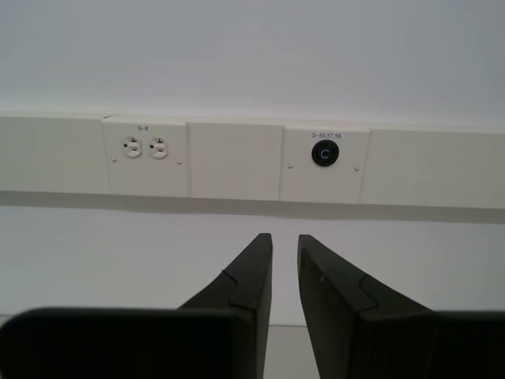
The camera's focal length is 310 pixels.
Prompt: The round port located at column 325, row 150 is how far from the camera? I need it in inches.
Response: 18.1in

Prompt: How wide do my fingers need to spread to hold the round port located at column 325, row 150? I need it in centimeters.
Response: 4.1cm

